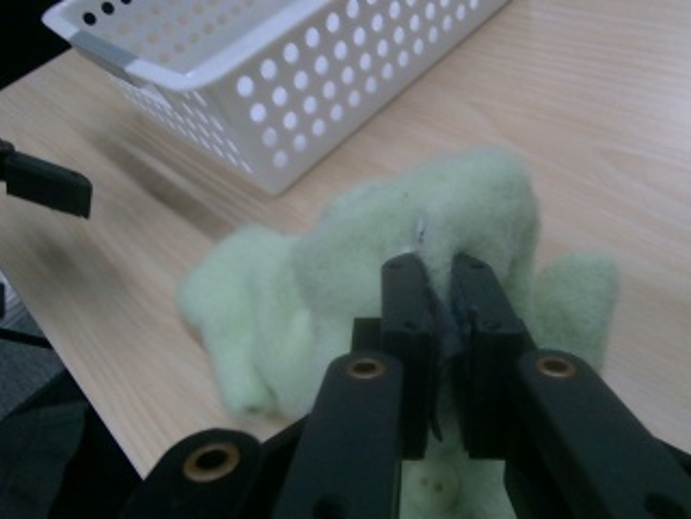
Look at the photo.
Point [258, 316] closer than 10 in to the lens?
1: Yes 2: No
1
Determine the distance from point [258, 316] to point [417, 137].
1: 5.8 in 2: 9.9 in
1
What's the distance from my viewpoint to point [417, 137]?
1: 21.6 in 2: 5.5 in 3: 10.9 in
3
